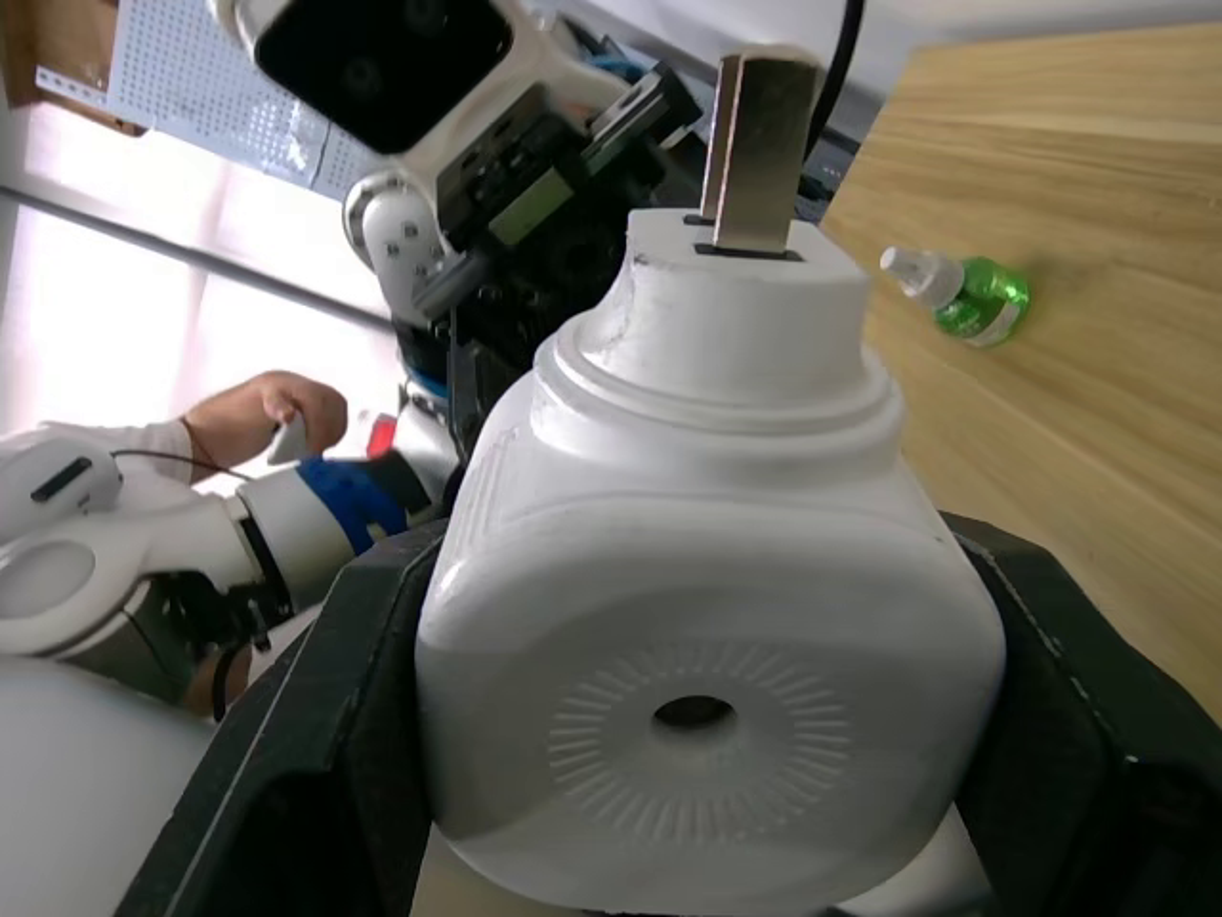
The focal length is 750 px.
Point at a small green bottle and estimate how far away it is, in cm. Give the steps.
Position in the image: (978, 297)
Edge pixels: (883, 254), (1018, 321)
Span in the image = sqrt((1018 - 883)^2 + (321 - 254)^2) = 151 px
Real span: about 8.1 cm
Distance from the camera = focal length * real span / span in the image = 750 * 8.1 / 151 = 40.2 cm
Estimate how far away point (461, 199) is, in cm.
16.7
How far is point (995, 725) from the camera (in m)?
0.072
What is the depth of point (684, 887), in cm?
8.4
